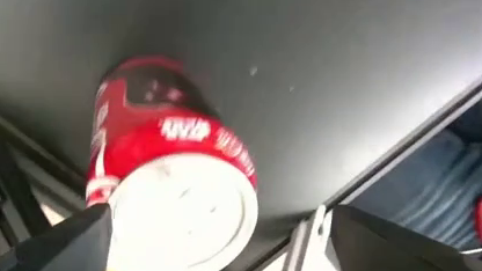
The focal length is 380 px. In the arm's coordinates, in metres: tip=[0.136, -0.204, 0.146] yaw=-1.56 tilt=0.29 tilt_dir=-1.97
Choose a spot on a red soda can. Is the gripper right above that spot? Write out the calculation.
Red soda can: pixel (166, 167)
Where the gripper would land: (196, 176)
Error right in the picture ≈ -0.011 m
Error up in the picture ≈ 0.005 m
Picture right, in the arm's axes = (cos(yaw), sin(yaw)) = (cos(-1.56), sin(-1.56)) = (0.011, -1.000)
Picture up, in the arm's axes = (-sin(yaw), cos(yaw)) = (1.000, 0.011)
Move = error right * picture right + error up * picture up = -0.011 * (0.011, -1.000) + 0.005 * (1.000, 0.011) = (0.005, 0.011) m
Goal = tip + move = (0.136, -0.204) + (0.005, 0.011) = (0.141, -0.193) m
Distance to move = sqrt(0.005^2 + 0.011^2) = 0.012 m
Lined up (within 0.02 m)? 0.012 < 0.02, so yes
